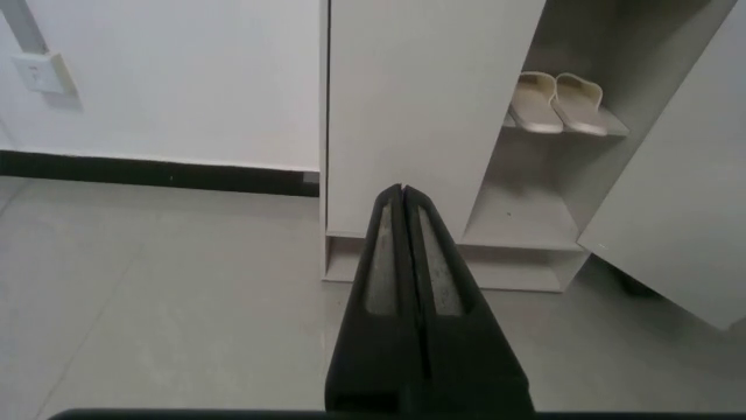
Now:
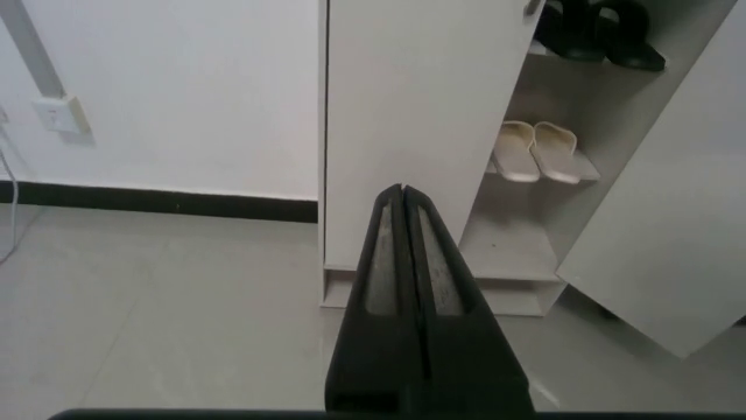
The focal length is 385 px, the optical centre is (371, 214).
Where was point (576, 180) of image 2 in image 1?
[604, 132]
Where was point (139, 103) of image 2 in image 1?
[127, 60]
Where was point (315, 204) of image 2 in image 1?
[317, 176]
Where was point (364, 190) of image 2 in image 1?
[371, 139]
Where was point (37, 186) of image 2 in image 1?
[20, 155]
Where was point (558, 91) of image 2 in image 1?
[579, 47]
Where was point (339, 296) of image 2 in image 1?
[343, 270]
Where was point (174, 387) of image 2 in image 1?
[163, 364]
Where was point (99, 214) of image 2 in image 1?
[87, 186]
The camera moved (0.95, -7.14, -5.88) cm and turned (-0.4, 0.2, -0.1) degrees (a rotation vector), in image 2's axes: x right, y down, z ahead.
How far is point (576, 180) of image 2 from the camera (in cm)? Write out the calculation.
In image 1: (604, 132)
Lens distortion: small
Corrected for the turn = (604, 132) rotated by (0.4, -0.2, 0.1) degrees = (603, 130)
Parallax in y = 130 − 180 = -50 px
Pixels from centre = 130 − 214 = -84 px
Depth = (focal length × move down − pixels from centre × move ahead) / parallax = (385 × (-7.14) − (-84) × (-5.88)) / (-50) = (-2748.9 − 493.92) / (-50) = -3242.82 / (-50) = 64.9 cm
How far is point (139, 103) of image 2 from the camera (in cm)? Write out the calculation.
In image 1: (127, 60)
Lens distortion: small
Corrected for the turn = (127, 60) rotated by (0.4, -0.2, 0.1) degrees = (125, 56)
Parallax in y = 56 − 103 = -47 px
Pixels from centre = 56 − 214 = -158 px
Depth = (focal length × move down − pixels from centre × move ahead) / parallax = (385 × (-7.14) − (-158) × (-5.88)) / (-47) = (-2748.9 − 929.04) / (-47) = -3677.94 / (-47) = 78.3 cm
